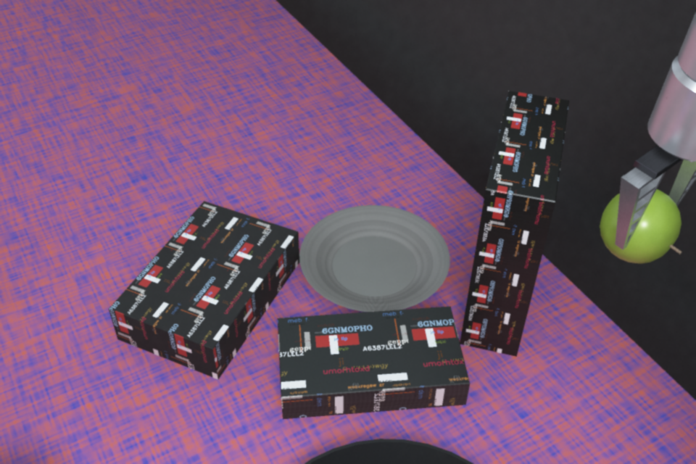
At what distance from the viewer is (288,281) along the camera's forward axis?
2.923 feet

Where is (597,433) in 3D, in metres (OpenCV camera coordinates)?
(0.234, 0.190, 0.754)

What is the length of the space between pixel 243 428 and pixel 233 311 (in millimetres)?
114

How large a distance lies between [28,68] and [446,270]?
72.7 centimetres

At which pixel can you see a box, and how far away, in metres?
(206, 288), 0.815 metres

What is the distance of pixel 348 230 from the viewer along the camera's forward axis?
937 millimetres

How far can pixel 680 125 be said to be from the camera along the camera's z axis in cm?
56.1

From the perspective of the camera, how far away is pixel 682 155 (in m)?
0.574

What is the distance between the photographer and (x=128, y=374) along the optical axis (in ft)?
2.618

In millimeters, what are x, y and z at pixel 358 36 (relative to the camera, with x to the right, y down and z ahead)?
(18, -339, 1392)

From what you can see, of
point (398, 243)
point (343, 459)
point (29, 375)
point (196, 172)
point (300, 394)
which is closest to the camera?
point (343, 459)

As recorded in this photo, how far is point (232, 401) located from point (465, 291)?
0.922 ft

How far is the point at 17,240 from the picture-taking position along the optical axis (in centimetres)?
93.4

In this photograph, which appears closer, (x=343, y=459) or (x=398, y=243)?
(x=343, y=459)

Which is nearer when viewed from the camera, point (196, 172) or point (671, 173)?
point (671, 173)

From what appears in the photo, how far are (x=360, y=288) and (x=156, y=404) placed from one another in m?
0.247

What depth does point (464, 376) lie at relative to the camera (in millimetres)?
756

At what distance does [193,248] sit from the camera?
85.7 cm
